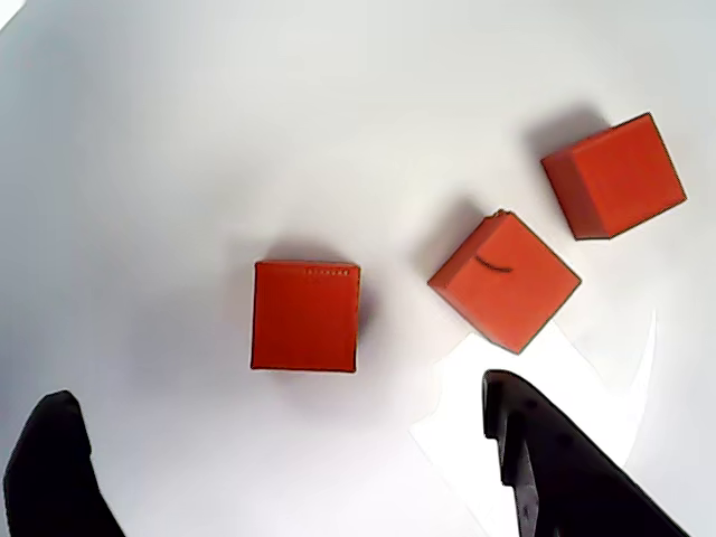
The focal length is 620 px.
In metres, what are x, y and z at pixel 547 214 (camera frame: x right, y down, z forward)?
(0.036, -0.012, 0.149)

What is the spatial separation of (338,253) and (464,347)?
3.8 centimetres

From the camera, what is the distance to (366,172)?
0.14 m

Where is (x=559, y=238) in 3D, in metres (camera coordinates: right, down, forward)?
(0.039, -0.006, 0.150)

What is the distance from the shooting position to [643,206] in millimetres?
130

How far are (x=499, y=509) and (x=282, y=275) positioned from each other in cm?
8.3

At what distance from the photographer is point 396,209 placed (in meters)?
0.14

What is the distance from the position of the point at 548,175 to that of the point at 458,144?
2.4 cm

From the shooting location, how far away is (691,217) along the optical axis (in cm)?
15.3

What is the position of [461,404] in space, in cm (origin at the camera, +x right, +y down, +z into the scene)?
(1.4, 3.4, 14.7)

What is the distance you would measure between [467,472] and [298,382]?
4.8 centimetres

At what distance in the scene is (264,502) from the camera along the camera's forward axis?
13.9 centimetres

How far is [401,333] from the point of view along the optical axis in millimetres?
145

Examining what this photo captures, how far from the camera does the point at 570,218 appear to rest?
0.15m

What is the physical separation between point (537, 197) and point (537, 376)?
1.75 inches

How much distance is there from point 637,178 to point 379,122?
6.2 centimetres

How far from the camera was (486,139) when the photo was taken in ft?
0.48

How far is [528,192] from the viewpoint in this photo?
14.8 cm
